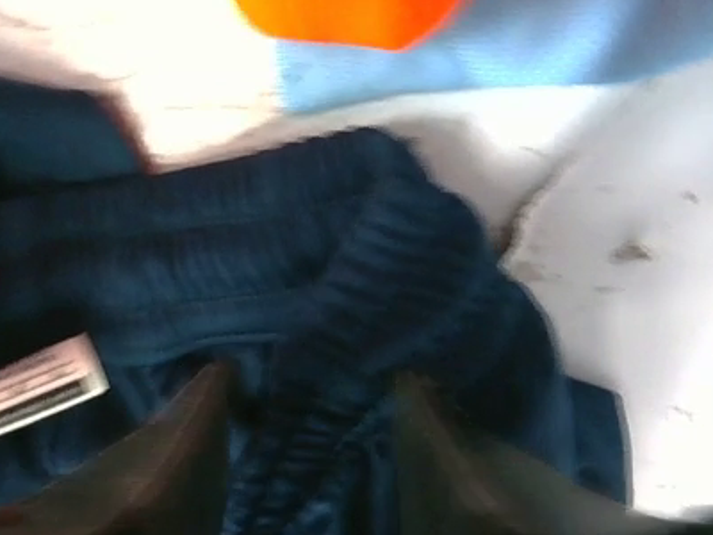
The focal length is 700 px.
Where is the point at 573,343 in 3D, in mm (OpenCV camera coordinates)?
(53, 19, 172)

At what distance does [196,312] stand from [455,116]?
2.98 inches

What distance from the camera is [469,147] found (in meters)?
0.16

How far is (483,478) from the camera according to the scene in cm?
8.6

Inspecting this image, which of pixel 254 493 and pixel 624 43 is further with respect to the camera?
pixel 254 493

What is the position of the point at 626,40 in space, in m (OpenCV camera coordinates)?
(0.044, -0.037, 0.115)

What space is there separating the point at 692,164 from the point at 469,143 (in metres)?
0.05

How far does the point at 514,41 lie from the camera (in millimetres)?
127

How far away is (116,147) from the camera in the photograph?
168mm

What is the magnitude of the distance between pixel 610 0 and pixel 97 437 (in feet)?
0.49

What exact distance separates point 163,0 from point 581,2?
0.314 feet

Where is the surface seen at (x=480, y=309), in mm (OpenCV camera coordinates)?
(25, 9, 144)

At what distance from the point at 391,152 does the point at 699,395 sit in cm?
9.5

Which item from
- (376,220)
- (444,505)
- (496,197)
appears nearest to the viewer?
(444,505)

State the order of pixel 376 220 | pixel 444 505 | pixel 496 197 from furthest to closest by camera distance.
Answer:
pixel 496 197, pixel 376 220, pixel 444 505

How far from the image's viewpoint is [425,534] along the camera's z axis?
119 millimetres

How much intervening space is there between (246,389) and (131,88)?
8.0 cm

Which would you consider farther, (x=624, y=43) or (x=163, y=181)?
(x=163, y=181)

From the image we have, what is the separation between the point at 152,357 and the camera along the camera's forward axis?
0.17 meters

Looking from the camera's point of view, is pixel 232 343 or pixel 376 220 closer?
pixel 376 220

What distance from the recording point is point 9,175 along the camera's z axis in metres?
0.17

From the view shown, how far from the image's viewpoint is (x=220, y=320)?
0.544 feet

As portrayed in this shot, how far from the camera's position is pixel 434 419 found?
0.362ft
